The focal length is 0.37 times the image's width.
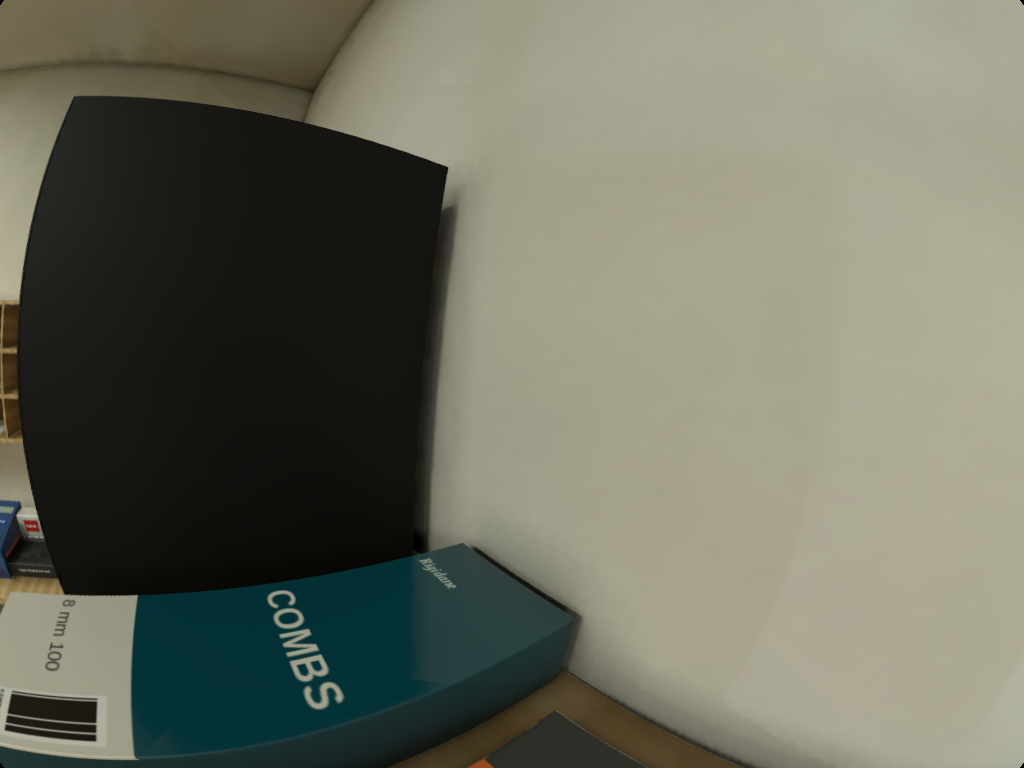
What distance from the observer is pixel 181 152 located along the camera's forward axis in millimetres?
132

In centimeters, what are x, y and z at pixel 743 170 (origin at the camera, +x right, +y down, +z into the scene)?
(9.7, -9.0, 12.3)

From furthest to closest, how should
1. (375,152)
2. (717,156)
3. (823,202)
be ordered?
1. (375,152)
2. (717,156)
3. (823,202)

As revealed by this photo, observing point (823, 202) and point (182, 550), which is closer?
point (823, 202)

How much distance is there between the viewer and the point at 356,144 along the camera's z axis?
20.7 centimetres

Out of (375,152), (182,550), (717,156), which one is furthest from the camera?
(375,152)

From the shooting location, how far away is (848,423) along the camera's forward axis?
9.8 cm

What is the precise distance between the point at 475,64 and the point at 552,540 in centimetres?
39.4

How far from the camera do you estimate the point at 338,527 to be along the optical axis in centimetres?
24.0

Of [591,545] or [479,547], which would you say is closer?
[591,545]

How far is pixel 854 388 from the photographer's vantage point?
0.317 ft

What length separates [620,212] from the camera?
171 millimetres

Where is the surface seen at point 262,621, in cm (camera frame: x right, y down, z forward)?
(-11.6, 11.1, 12.8)

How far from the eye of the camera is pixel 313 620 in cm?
14.1

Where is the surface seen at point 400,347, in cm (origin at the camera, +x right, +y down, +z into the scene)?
(-7.7, -2.5, 25.7)

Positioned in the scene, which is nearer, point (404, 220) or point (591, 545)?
point (591, 545)

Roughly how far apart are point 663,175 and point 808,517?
159 mm

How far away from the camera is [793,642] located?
101 mm

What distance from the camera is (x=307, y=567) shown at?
22.5 cm

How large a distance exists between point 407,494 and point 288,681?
0.180m

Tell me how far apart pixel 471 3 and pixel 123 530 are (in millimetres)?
581

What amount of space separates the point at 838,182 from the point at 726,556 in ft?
0.512

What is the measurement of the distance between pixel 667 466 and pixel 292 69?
1.852 m
